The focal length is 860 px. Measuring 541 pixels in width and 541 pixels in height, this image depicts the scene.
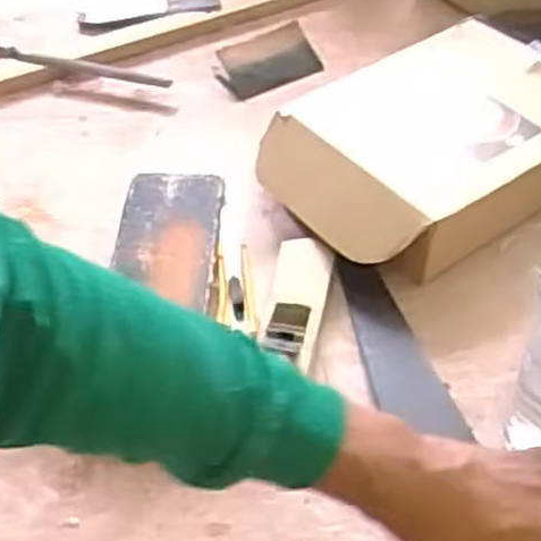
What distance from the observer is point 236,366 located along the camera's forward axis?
0.423 m

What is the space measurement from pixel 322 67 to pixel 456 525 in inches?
24.74

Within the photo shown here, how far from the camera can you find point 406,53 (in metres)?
0.884

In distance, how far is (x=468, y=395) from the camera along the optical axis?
683 mm

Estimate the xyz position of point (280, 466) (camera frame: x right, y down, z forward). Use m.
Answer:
(0.005, 0.098, 0.430)

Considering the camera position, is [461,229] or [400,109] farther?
[400,109]

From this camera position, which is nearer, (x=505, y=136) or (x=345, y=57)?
(x=505, y=136)

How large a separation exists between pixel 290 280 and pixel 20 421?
382 millimetres

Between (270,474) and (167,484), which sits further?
(167,484)

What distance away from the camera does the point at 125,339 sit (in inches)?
15.44

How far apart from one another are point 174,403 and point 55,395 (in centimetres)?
5.6

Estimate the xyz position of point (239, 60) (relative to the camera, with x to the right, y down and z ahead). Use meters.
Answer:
(-0.035, -0.235, 0.971)

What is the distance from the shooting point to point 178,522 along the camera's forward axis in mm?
605

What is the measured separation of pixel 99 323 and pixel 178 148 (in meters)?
0.548

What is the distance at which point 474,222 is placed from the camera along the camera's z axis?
2.454ft

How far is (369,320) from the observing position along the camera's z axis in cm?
72.7

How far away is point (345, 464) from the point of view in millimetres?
443

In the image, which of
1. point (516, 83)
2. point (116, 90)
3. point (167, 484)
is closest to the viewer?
point (167, 484)

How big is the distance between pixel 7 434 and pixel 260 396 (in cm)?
12.1

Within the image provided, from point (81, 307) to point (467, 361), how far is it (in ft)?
1.333

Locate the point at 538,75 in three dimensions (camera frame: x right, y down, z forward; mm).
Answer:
(250, -182, 828)

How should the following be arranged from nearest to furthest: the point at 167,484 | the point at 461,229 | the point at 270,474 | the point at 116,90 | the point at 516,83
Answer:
the point at 270,474 < the point at 167,484 < the point at 461,229 < the point at 516,83 < the point at 116,90

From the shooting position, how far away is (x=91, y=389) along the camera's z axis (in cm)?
38.5
